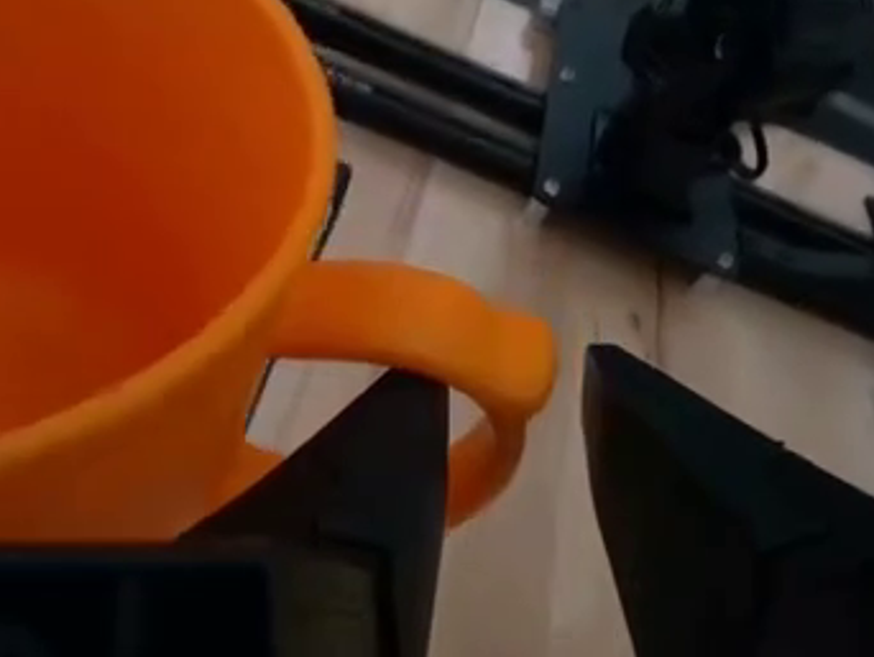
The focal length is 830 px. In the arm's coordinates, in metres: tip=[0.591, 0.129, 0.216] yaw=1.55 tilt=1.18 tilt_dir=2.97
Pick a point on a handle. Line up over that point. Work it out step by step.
Handle: pixel (389, 315)
Going straight down, the gripper lands at: (531, 393)
Offset right in the image ≈ -0.023 m
Offset up in the image ≈ -0.001 m
Image right, in the arm's axes = (cos(yaw), sin(yaw)) = (cos(1.55), sin(1.55)) = (0.021, 1.000)
Image up, in the arm's axes = (-sin(yaw), cos(yaw)) = (-1.000, 0.021)
Move = offset right * image right + offset up * image up = -0.023 * (0.021, 1.000) + (-0.001) * (-1.000, 0.021) = (0.001, -0.023) m
Target = tip + move = (0.591, 0.129) + (0.001, -0.023) = (0.592, 0.106) m
Distance to move = sqrt(0.001^2 + (-0.023)^2) = 0.023 m
Lined up already (within 0.02 m)? 0.023 >= 0.02, so no
